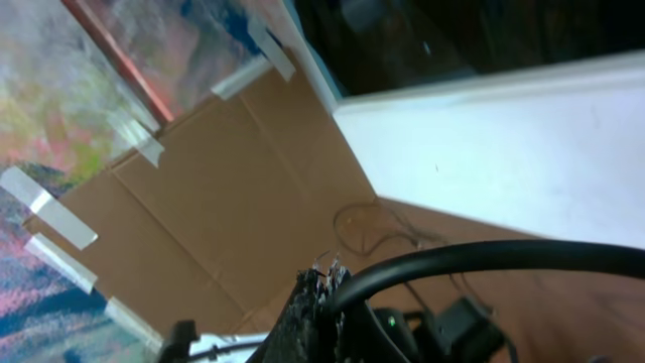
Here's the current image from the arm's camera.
Query: Checking: how far is the surface at column 454, row 34 from my camera right now? Answer in cm. Reply in plain English.
Result: Around 63cm.
Query: How far away from the viewer does the surface at column 66, row 291 sit? Answer in cm. Reply in plain English.
Result: Maybe 79cm.
Query: From the camera, how far is the surface at column 576, row 29? Answer in cm. Reply in plain English.
Result: Around 48cm.
Query: Distance of the surface at column 577, row 26 from the lens? Answer in cm. Reply in plain English.
Result: The surface at column 577, row 26 sits about 48cm away.
Query: Which is more close to camera, the surface at column 435, row 138 or the surface at column 474, row 103? Reply in plain English.
Result: Going with the surface at column 474, row 103.
